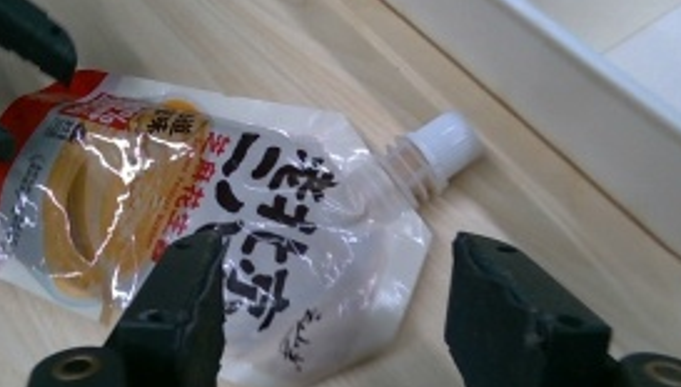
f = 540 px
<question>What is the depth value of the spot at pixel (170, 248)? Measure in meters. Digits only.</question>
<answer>0.092</answer>
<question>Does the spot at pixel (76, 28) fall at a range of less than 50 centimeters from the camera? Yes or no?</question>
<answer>yes</answer>
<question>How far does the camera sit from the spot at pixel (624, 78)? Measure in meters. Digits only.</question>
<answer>0.123</answer>
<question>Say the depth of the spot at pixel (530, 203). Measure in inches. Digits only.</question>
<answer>6.6</answer>
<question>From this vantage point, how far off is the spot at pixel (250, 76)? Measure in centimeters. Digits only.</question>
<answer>21.0</answer>
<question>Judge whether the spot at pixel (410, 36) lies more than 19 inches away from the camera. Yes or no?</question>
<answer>no</answer>
